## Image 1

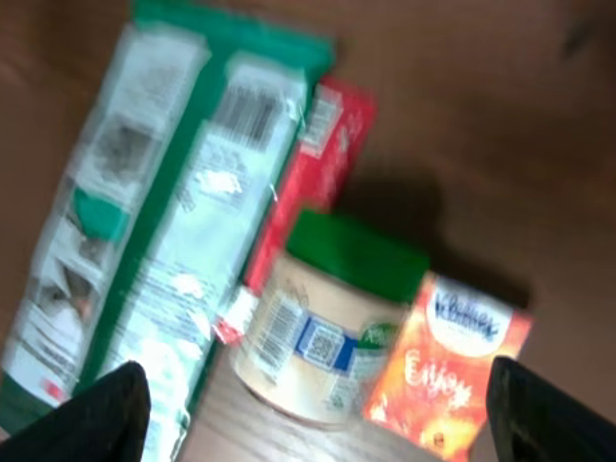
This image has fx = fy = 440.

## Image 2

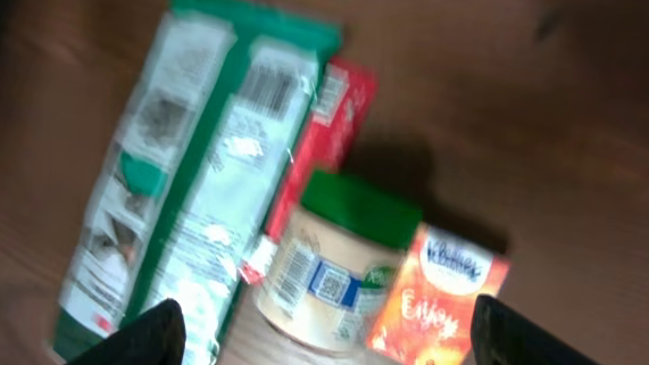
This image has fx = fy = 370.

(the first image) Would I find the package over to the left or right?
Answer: right
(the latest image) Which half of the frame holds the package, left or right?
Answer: right
